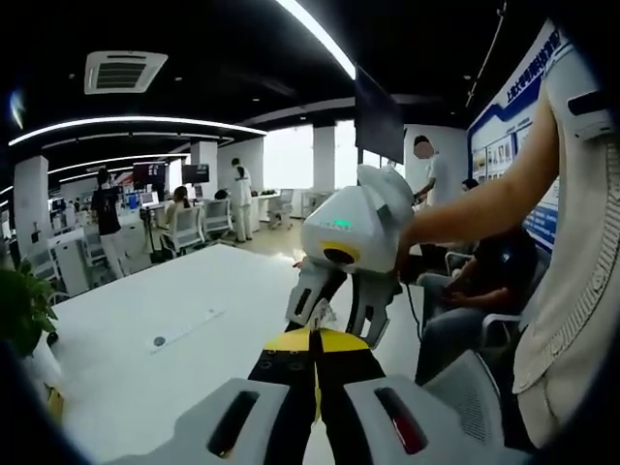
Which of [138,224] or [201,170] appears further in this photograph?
[201,170]

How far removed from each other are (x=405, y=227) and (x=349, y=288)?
2.097 feet

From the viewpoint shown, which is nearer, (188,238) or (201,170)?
(188,238)

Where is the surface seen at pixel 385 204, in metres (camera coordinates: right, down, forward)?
(0.048, -0.019, 0.131)

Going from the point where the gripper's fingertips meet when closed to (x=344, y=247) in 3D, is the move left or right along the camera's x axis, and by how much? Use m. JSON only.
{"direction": "right", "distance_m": 0.022}

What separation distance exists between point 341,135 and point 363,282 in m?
5.24

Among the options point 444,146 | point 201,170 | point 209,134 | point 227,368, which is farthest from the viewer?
point 209,134

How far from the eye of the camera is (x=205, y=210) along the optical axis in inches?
115.28

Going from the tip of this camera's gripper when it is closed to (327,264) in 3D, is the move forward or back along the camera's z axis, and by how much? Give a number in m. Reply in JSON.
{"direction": "forward", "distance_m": 0.053}

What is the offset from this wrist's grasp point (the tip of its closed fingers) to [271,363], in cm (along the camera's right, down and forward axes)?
(-1.5, 0.5, -5.2)

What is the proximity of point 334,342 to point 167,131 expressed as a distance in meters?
6.23

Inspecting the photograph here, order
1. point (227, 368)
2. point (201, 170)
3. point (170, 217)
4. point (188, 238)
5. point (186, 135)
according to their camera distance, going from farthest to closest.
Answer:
point (186, 135)
point (201, 170)
point (188, 238)
point (170, 217)
point (227, 368)

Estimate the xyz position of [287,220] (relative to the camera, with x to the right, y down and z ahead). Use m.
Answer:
(-0.639, -0.293, 4.826)

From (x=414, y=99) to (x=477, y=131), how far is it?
140.9cm

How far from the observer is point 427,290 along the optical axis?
1105 millimetres

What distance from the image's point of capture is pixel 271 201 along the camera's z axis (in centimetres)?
480.5

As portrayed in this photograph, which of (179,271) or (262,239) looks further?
(262,239)

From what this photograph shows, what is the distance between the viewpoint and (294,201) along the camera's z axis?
5.22m

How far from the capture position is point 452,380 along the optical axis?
0.21 meters

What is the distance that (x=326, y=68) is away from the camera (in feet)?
8.13

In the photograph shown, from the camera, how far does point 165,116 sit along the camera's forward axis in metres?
2.72

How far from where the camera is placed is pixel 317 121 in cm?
487.3

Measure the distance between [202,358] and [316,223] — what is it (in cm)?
47.6

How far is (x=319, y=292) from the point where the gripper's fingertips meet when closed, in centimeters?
5.5

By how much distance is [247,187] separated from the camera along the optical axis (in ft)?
11.87

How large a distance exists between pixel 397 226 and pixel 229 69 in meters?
3.44

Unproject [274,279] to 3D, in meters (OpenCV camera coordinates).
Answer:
(-0.160, 0.189, 0.804)
